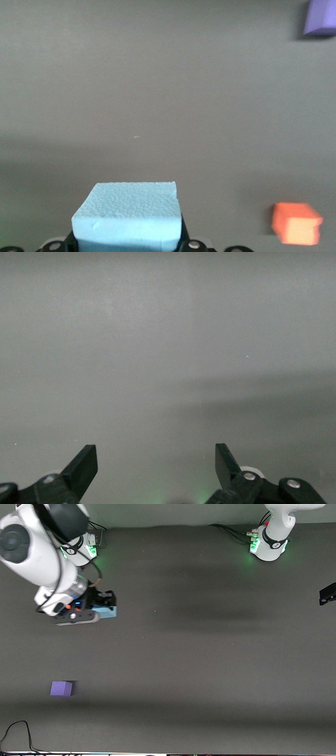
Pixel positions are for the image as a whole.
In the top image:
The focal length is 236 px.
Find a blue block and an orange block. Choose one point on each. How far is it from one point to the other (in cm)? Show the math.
Blue block: pixel (129, 207), depth ≈ 13.1 cm
Orange block: pixel (296, 224), depth ≈ 46.5 cm
Difference in the image plane ≈ 33.7 cm
Depth difference = 46.5 - 13.1 = 33.4 cm
Total distance = √(difference in the image plane² + depth difference²) = √(33.7² + 33.4²) = 47.4 cm
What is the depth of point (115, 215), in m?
0.123
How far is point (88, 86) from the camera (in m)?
0.517
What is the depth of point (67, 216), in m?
0.609
